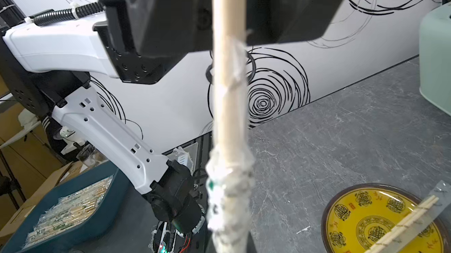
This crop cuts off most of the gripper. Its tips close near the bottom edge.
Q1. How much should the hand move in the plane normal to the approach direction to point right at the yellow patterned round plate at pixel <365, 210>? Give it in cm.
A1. right 21.3 and down 20.0

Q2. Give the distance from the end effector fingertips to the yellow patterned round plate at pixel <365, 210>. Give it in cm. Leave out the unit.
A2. 35.2

